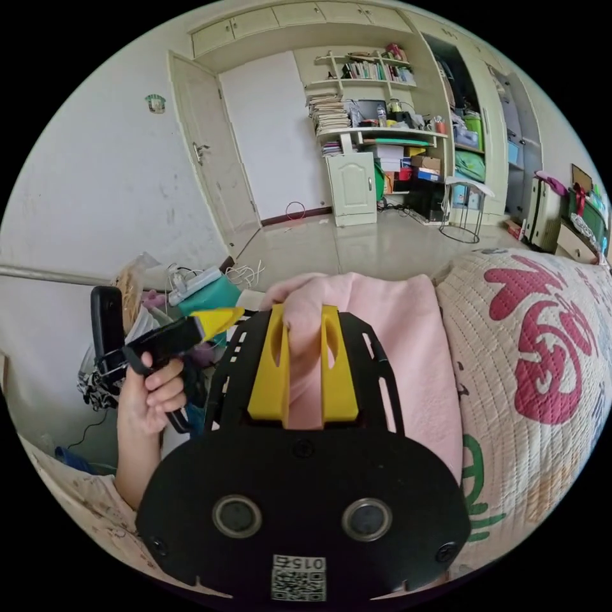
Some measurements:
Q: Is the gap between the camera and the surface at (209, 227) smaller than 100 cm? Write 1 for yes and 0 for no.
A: 0
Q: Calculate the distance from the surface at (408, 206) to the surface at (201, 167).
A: My estimate is 2388 mm.
